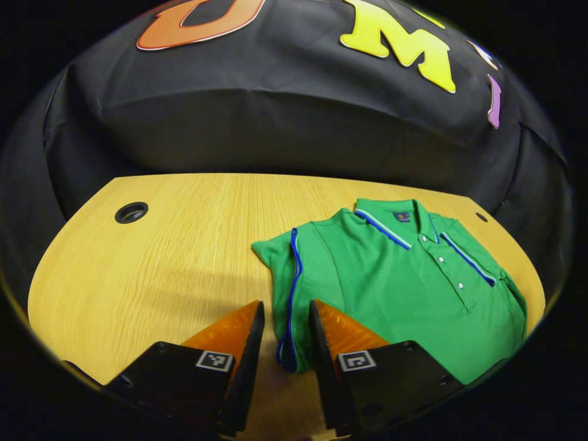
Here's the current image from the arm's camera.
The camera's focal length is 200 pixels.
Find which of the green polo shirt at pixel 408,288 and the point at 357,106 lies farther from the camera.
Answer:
The point at 357,106
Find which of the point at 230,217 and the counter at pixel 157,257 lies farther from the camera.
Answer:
The point at 230,217
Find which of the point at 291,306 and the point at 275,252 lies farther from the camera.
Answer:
The point at 275,252
